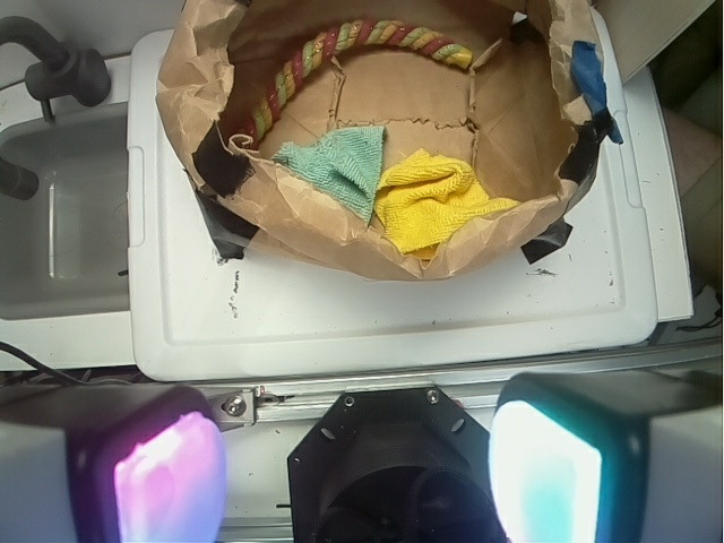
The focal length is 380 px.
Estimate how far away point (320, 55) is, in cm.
27.3
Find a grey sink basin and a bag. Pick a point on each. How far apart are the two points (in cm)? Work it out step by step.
Grey sink basin: pixel (63, 238), depth ~ 30.6 cm
Bag: pixel (516, 115), depth ~ 28.5 cm
Gap in the image plane ~ 38.7 cm
Depth gap = 30.6 - 28.5 = 2.1 cm
Straight-line distance = sqrt(gap in the image plane**2 + depth gap**2) = sqrt(38.7**2 + 2.1**2) = 38.8 cm
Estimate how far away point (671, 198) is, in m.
0.283
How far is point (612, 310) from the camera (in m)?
0.276
